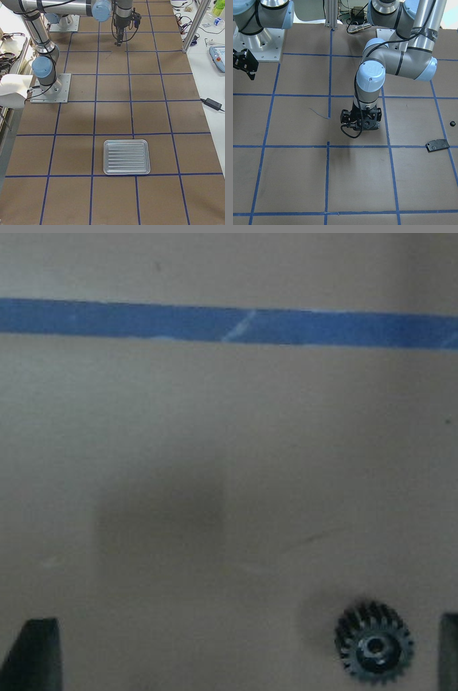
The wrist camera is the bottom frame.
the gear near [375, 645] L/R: Right.
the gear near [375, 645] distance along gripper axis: 3 cm.
